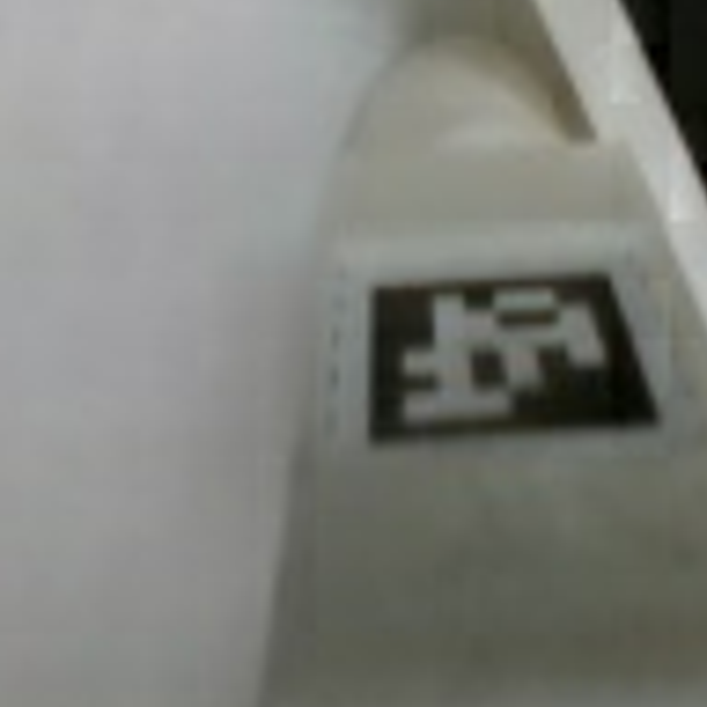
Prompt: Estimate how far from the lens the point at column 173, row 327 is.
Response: approx. 151 mm

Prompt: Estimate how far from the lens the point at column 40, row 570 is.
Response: approx. 158 mm

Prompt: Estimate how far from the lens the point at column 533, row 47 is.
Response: approx. 144 mm

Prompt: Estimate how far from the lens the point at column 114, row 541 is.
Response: approx. 157 mm

